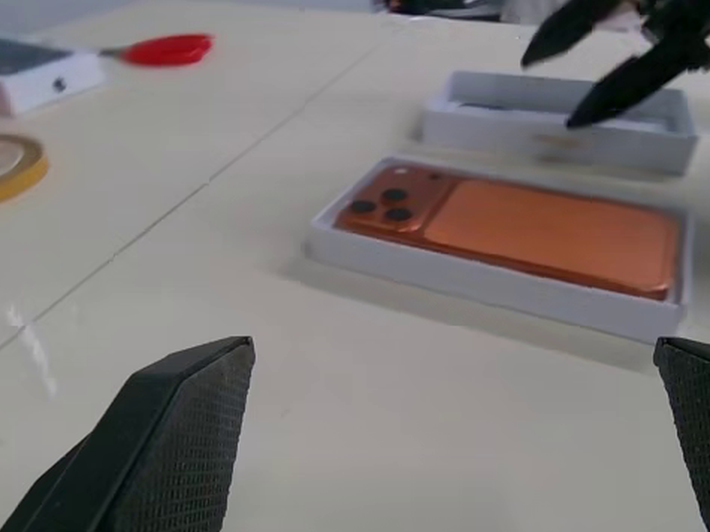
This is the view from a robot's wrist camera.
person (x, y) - not in view
phone in frame - yes
